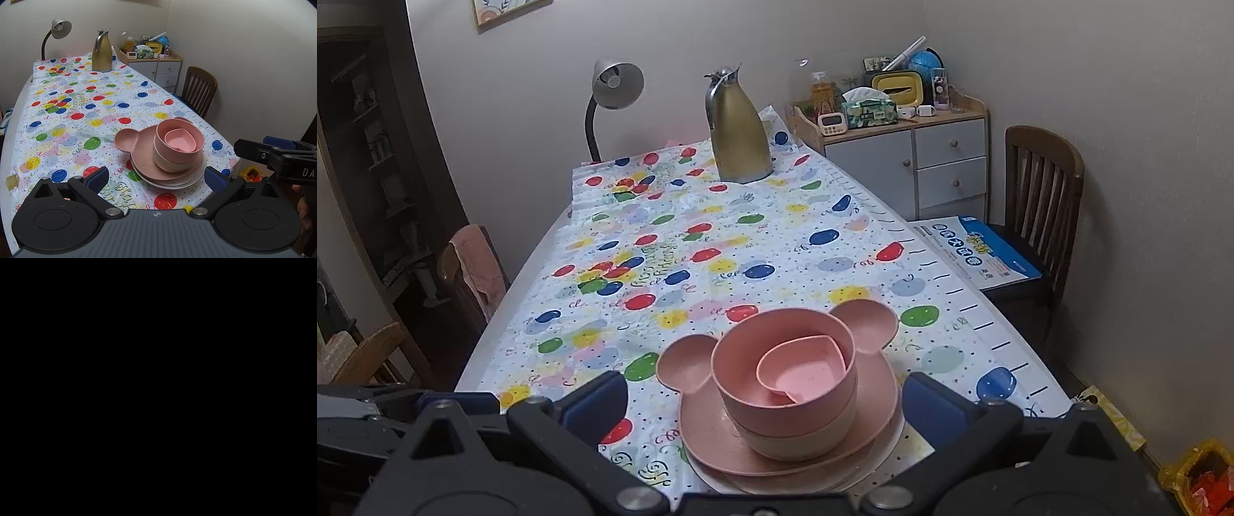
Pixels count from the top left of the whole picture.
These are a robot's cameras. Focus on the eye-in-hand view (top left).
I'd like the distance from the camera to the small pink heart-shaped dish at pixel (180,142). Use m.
0.36
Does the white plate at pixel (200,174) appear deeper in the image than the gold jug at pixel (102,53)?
No.
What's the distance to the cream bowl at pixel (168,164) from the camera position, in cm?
32
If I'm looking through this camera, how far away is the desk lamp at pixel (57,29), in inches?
24
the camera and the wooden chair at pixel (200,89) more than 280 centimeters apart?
No.
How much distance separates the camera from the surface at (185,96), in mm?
1452
